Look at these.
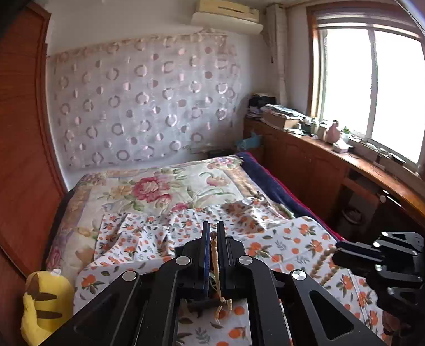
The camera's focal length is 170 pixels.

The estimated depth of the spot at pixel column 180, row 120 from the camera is 77.7 inches.
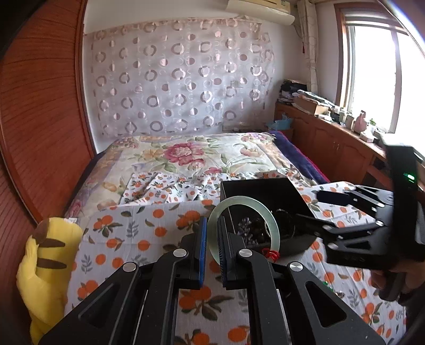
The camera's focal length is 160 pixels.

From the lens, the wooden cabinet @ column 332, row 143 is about 47.3 inches away.
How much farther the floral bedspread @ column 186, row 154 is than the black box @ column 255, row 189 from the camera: 30.5 inches.
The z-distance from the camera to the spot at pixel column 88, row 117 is 60.3 inches.
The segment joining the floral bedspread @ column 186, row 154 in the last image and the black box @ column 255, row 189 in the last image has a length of 32.8 inches.
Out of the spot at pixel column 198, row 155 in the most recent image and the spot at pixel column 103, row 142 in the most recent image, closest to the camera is the spot at pixel column 198, row 155 in the most recent image.
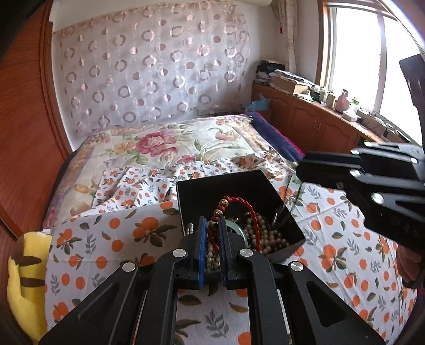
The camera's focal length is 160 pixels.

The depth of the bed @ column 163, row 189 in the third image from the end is 42.7 inches.
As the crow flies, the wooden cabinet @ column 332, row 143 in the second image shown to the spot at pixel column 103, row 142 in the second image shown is 104.0 inches.
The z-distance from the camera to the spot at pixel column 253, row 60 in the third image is 64.8 inches.
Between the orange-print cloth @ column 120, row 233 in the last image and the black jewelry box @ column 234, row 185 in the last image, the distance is 7.5 inches.
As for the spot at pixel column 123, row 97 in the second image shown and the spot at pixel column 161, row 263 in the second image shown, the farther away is the spot at pixel column 123, row 97 in the second image shown.
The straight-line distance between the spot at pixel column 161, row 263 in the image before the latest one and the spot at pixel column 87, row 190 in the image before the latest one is 31.4 inches.
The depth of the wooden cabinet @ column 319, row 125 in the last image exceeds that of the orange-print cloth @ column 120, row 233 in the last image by 37.3 inches.
